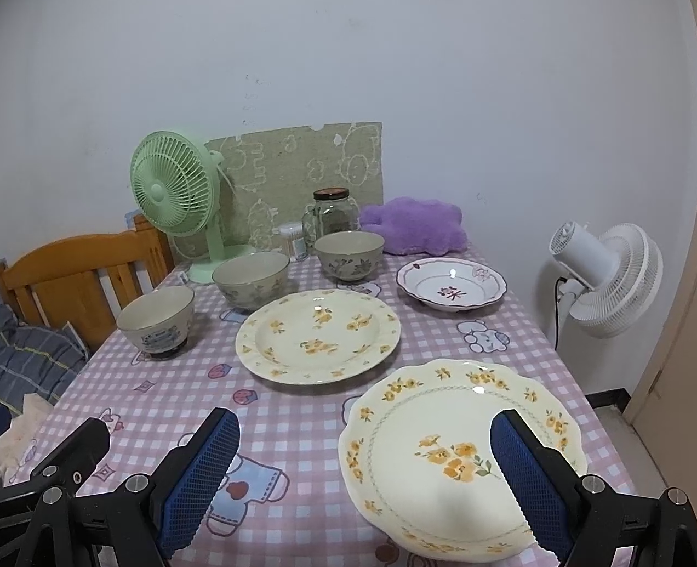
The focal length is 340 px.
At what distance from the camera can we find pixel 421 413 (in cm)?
30.6

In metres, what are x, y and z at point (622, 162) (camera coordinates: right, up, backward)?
(0.745, 0.366, -0.661)

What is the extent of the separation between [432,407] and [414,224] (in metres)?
0.445

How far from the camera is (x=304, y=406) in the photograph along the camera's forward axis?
340mm

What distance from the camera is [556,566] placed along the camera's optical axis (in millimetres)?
148

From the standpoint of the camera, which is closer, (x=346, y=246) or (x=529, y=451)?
(x=529, y=451)

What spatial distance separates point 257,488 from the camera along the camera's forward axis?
0.250 metres

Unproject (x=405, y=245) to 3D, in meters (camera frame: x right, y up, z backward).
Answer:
(0.116, 0.078, -0.688)

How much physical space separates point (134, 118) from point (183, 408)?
29.23 inches

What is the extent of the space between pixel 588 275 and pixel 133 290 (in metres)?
1.171

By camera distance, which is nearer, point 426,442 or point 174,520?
point 174,520

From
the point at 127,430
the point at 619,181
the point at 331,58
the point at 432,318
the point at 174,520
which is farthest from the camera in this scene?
the point at 619,181

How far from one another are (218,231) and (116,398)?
423mm

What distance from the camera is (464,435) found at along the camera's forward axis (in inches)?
11.09

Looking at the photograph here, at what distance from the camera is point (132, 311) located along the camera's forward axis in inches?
17.25

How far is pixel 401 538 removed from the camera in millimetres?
174

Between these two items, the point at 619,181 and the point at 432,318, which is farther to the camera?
the point at 619,181

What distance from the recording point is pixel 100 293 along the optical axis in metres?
0.853

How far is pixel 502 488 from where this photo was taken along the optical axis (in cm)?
22.4

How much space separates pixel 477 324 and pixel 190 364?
0.407 m

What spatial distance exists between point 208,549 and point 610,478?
36.4 cm

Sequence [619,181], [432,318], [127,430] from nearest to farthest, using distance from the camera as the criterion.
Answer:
[127,430], [432,318], [619,181]

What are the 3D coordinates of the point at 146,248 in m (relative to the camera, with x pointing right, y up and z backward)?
(-0.529, 0.104, -0.772)
